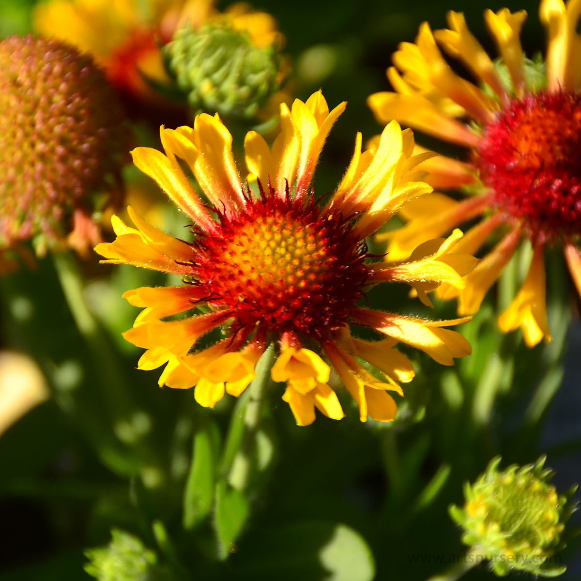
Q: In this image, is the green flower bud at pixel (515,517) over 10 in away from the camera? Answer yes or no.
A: No.
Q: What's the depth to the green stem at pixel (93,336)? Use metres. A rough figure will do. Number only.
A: 0.19
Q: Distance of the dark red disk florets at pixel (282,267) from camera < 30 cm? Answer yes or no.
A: Yes.
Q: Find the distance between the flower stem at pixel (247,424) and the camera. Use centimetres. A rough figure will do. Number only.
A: 16
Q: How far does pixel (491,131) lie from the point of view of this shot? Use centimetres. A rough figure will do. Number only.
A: 18
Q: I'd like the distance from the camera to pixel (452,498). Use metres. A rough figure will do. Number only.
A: 0.20
